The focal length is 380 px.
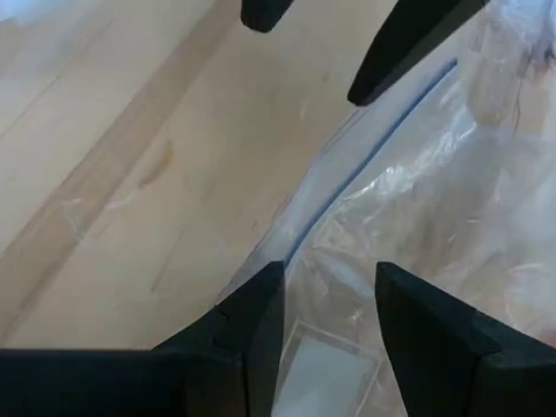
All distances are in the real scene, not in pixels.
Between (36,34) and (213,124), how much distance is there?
66mm

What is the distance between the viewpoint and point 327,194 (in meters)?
0.13

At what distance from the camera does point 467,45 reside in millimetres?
166

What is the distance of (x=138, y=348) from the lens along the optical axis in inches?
4.17

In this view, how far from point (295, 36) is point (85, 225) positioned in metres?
0.10

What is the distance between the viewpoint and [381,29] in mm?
83

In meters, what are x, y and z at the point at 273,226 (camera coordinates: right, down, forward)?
(-0.001, 0.006, 0.124)

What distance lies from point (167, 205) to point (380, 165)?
7.7cm

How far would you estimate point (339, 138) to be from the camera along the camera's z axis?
139 millimetres

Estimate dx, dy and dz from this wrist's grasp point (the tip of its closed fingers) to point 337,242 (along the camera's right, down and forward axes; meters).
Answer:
(0.008, -0.009, 0.018)

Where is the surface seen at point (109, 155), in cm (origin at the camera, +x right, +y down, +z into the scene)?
(-5.4, -1.7, 12.0)

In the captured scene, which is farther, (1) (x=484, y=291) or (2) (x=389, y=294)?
(1) (x=484, y=291)

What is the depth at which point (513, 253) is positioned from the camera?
0.458ft

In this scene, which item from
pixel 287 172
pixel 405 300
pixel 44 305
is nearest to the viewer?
pixel 405 300

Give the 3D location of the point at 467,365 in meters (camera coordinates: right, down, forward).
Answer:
(0.029, 0.024, 0.056)

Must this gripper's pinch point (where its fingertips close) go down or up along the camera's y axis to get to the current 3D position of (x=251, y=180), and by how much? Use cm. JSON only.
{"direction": "up", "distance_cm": 3.0}

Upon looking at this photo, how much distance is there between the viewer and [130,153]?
0.399 ft

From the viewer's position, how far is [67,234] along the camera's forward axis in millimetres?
111

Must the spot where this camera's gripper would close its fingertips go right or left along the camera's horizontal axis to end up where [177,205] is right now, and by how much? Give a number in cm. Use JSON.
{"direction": "left", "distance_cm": 4.4}

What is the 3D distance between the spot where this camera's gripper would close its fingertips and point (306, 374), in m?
0.03

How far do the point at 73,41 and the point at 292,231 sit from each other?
3.89 inches

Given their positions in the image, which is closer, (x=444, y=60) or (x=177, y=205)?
(x=177, y=205)

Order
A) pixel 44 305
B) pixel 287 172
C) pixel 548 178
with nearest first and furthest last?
1. pixel 44 305
2. pixel 287 172
3. pixel 548 178

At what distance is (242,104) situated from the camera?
13.5 centimetres

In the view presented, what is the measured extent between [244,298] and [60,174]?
0.08 m

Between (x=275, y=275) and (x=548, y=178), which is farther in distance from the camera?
(x=548, y=178)

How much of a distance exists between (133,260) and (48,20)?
0.09 meters
